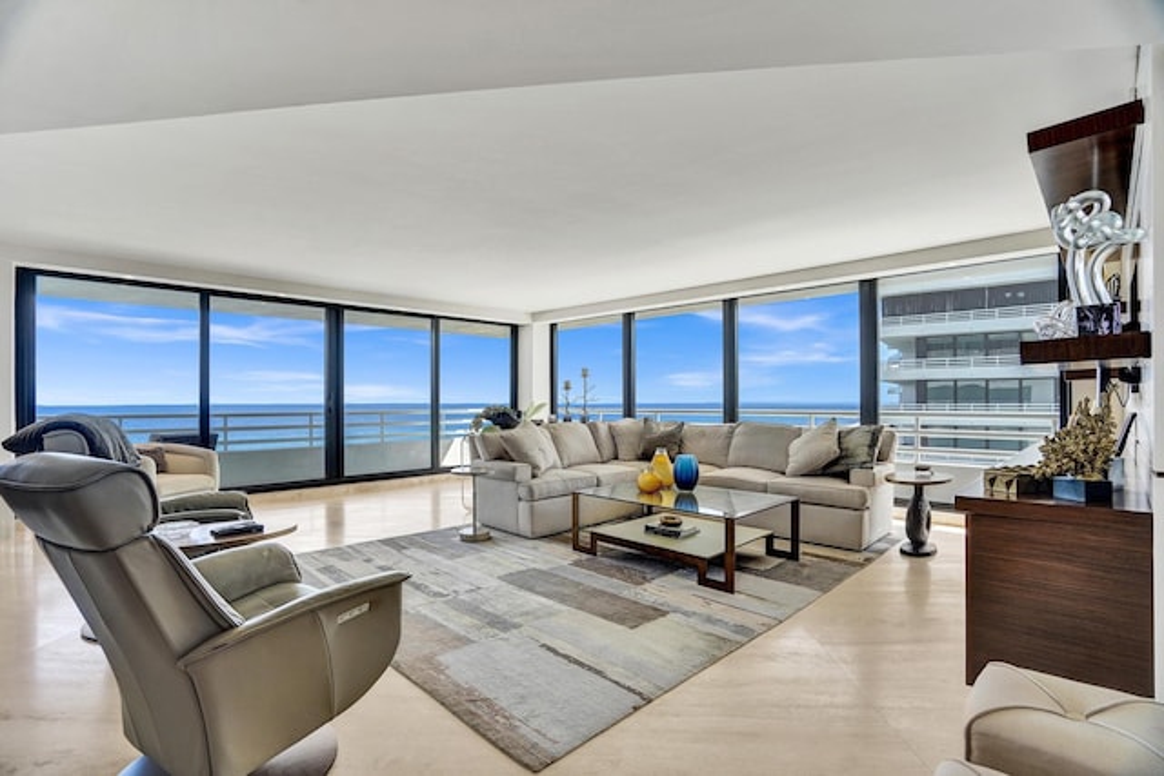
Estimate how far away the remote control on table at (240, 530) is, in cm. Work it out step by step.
Opposite edges: (209, 532), (263, 525)
True size ≈ 24.6 cm
Size in the image = √((263 - 209)² + (532 - 525)²) = 54 px
Focal length ≈ 580 px
Distance from the camera = focal length × true size / size in the image = 580 × 24.6 / 54 = 264.2 cm
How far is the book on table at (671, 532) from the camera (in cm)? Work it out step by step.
Opposite edges: (643, 529), (698, 531)
True size ≈ 37.3 cm
Size in the image = √((698 - 643)² + (531 - 529)²) = 55 px
Distance from the camera = focal length × true size / size in the image = 580 × 37.3 / 55 = 393.3 cm
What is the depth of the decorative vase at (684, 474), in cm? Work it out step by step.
Opposite edges: (686, 453), (686, 491)
True size ≈ 27.5 cm
Size in the image = 491 - 453 = 38 px
Distance from the camera = focal length × true size / size in the image = 580 × 27.5 / 38 = 419.7 cm
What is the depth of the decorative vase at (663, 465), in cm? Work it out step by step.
Opposite edges: (655, 450), (672, 485)
True size ≈ 28.8 cm
Size in the image = √((672 - 655)² + (485 - 450)²) = 39 px
Distance from the camera = focal length × true size / size in the image = 580 × 28.8 / 39 = 428.3 cm
